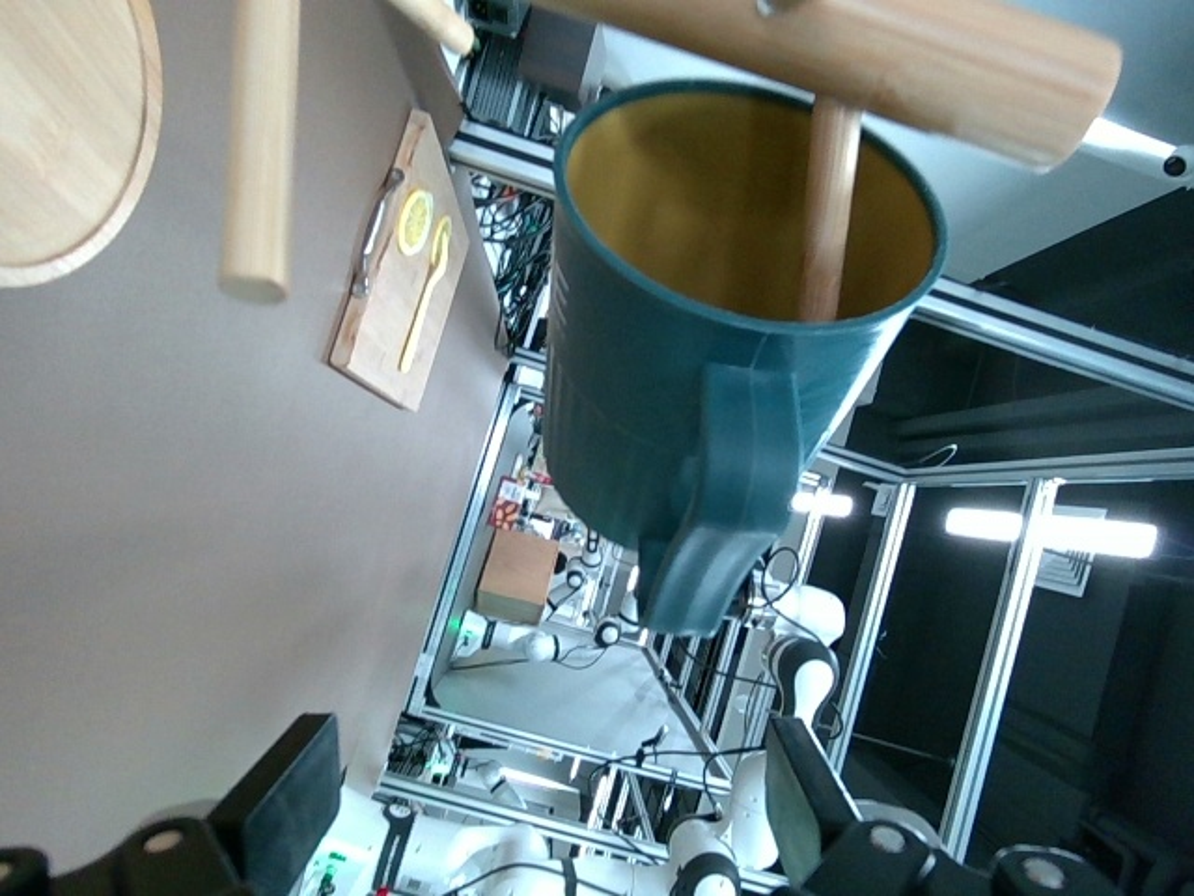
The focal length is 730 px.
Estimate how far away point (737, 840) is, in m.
1.203
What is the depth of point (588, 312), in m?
0.142
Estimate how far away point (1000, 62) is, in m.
0.129
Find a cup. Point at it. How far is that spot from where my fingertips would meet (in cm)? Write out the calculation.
Where the fingertips would meet: at (557, 729), depth ~ 16.4 cm
Cup: at (694, 402), depth ~ 14.3 cm
Forward = object depth - fingertip depth = 14.3 - 16.4 = -2.1 cm
Right of the fingertips ~ 2.9 cm
Down from the fingertips ~ -7.3 cm
Total distance = sqrt(forward**2 + right**2 + down**2) = sqrt((-2.1)**2 + 2.9**2 + (-7.3)**2) = 8.1 cm
